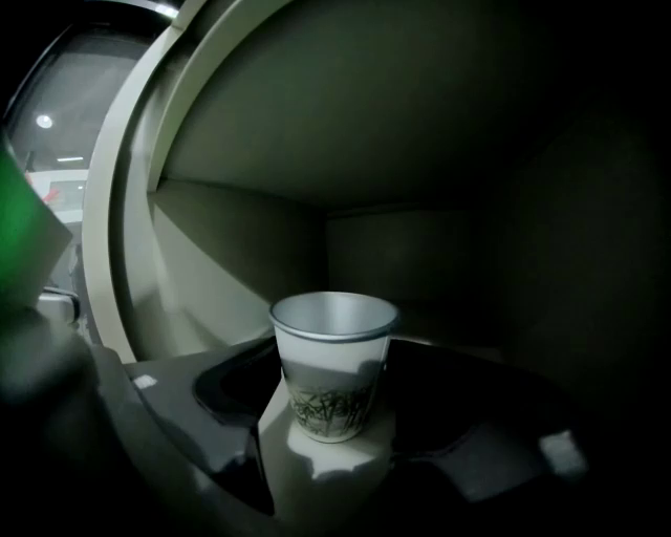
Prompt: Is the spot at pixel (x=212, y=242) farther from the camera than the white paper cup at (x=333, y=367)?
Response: yes

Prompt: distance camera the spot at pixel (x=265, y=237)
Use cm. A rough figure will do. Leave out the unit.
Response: 23

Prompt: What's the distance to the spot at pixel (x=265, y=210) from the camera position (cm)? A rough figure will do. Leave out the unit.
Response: 22

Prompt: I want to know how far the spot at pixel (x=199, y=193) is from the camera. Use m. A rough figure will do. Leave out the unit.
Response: 0.13

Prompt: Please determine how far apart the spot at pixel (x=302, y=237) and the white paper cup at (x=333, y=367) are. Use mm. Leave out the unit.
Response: 277

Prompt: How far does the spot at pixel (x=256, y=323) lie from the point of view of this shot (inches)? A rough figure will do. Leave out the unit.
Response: 8

